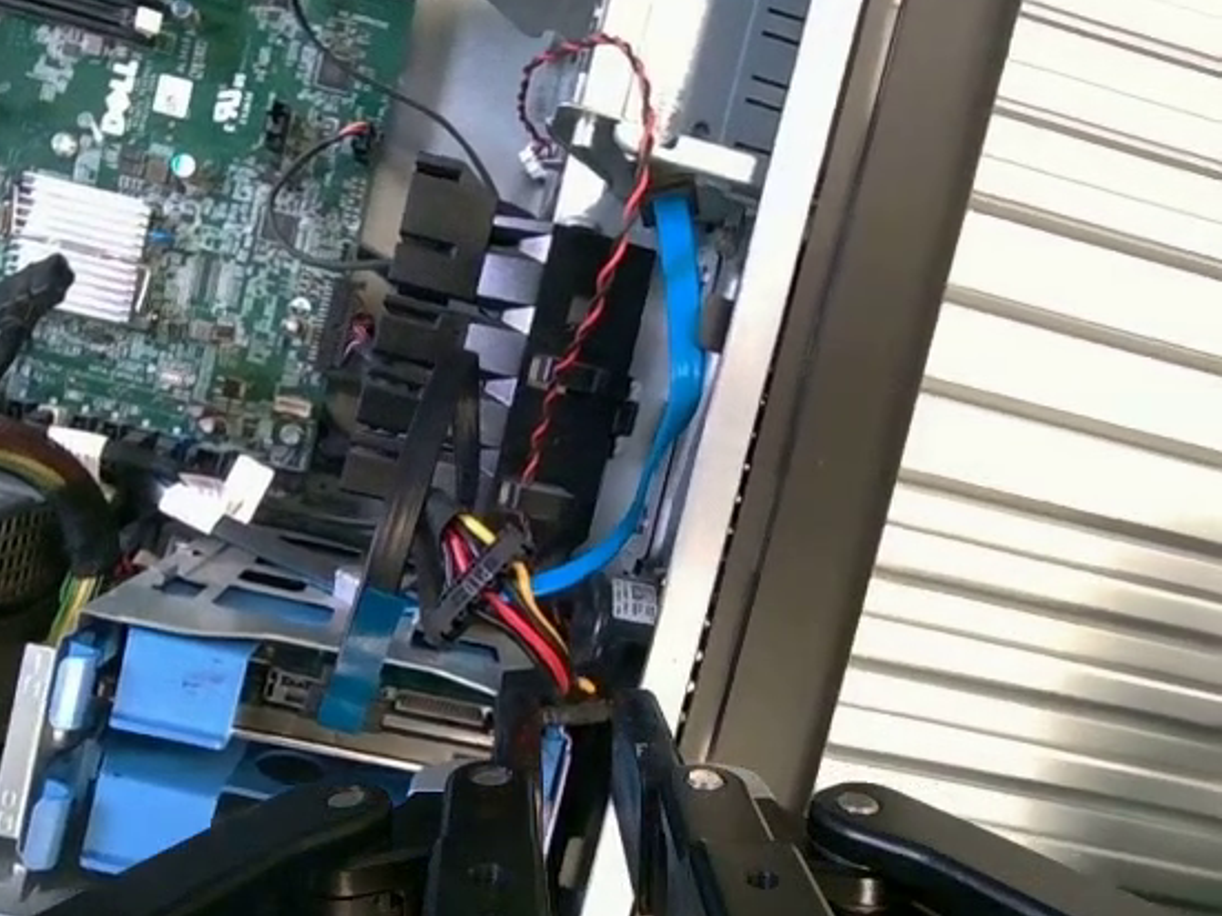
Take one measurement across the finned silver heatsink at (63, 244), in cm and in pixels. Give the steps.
Actual span: about 4.8 cm
Endpoints: (12, 233), (144, 263)
Span in the image = sqrt((144 - 12)^2 + (263 - 233)^2) = 135 px
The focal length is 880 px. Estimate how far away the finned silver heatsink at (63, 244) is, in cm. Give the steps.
Depth = focal length * actual span / span in the image = 880 * 4.8 / 135 = 31.3 cm
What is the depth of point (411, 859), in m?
0.10
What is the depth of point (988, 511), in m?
0.38
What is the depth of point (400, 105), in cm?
32.9
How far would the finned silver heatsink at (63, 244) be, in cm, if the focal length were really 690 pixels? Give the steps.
Depth = focal length * actual span / span in the image = 690 * 4.8 / 135 = 24.5 cm
